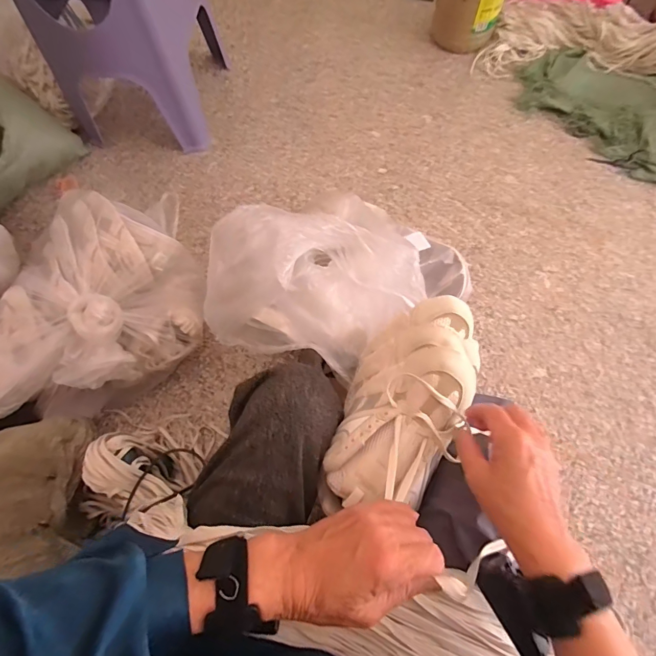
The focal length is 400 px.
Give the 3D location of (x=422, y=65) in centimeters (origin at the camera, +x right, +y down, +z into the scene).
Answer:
(29.7, -82.8, 125.6)

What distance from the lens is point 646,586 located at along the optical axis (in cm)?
75.0

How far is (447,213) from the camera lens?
1067 millimetres

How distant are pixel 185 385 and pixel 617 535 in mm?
938

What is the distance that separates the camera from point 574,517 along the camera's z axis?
0.793 m

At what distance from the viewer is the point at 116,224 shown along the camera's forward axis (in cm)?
73.9

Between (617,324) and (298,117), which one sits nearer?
(617,324)

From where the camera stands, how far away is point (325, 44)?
49.78 inches

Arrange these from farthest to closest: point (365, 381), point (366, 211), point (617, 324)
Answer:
point (617, 324) > point (366, 211) > point (365, 381)

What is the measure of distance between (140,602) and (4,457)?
49.4cm

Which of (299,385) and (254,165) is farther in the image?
(254,165)

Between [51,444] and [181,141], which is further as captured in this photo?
[181,141]

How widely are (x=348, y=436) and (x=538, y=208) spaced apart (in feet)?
3.126

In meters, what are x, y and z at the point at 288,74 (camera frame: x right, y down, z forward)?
(-0.119, -0.774, 1.214)

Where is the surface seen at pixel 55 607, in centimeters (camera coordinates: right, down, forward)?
(-17.1, 17.5, 25.0)

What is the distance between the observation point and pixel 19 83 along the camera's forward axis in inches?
36.67

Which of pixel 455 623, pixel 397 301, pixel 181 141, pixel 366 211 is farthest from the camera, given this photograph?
pixel 181 141

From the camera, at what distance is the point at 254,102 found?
1.178 meters

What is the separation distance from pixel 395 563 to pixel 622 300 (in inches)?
39.53

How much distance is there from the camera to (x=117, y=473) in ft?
2.056

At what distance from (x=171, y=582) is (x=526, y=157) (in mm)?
1292

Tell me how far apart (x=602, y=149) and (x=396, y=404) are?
1157 mm

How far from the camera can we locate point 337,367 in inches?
21.51
